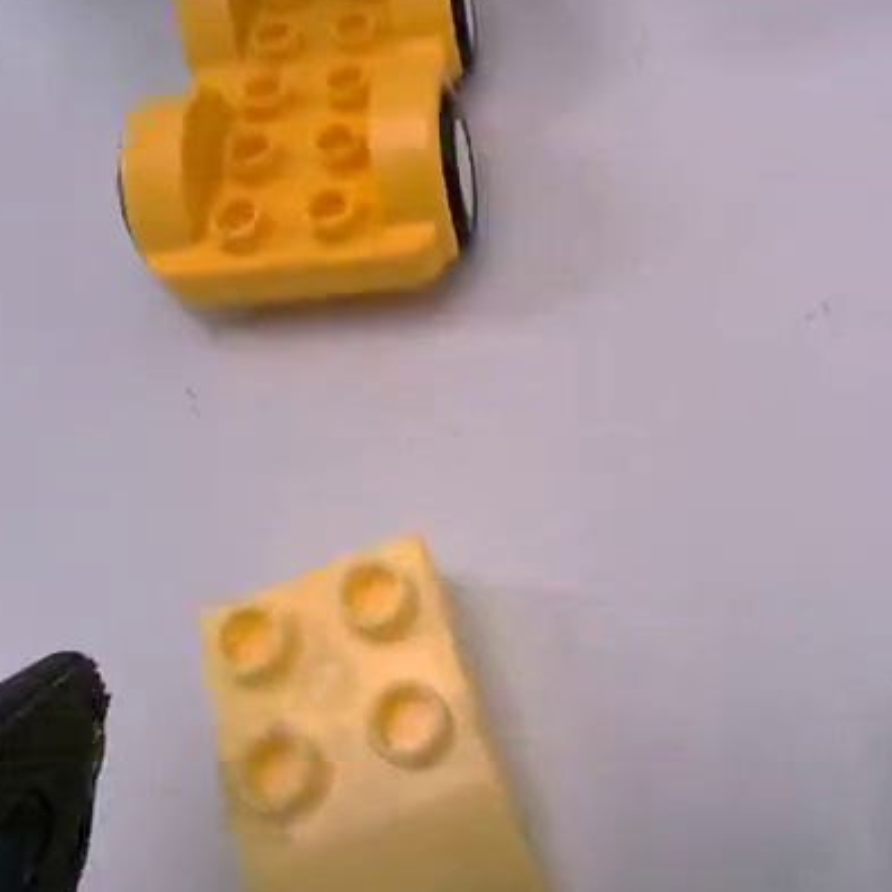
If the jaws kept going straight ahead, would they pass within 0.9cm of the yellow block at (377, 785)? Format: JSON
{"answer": false}
